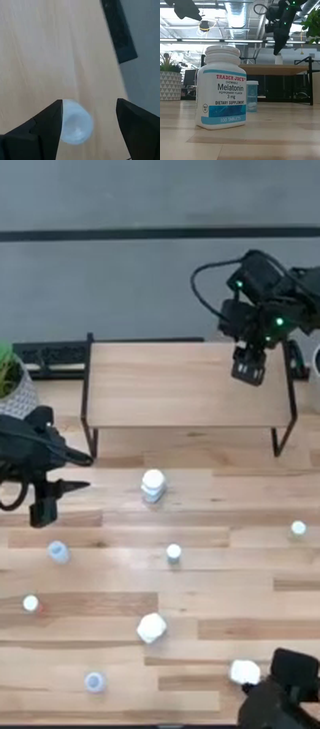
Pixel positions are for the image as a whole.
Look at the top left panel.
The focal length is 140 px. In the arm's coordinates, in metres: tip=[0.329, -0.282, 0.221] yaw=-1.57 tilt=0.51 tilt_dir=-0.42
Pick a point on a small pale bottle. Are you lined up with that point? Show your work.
Small pale bottle: at (75, 122)
Spot straight below the gripper: (71, 101)
Offset right in the picture: about 0.005 m
Offset up in the picture: about -0.025 m
Picture right, in the arm's axes = (cos(yaw), sin(yaw)) = (cos(-1.57), sin(-1.57)) = (0.001, -1.000)
Picture up, in the arm's axes = (-sin(yaw), cos(yaw)) = (1.000, 0.001)
Move = offset right * picture right + offset up * picture up = 0.005 * (0.001, -1.000) + (-0.025) * (1.000, 0.001) = (-0.025, -0.005) m
New position = tip + move = (0.329, -0.282) + (-0.025, -0.005) = (0.304, -0.287) m
Length of the move = sqrt((-0.025)^2 + (-0.005)^2) = 0.025 m
Lined up (within 0.02 m)? 0.025 >= 0.02, so no
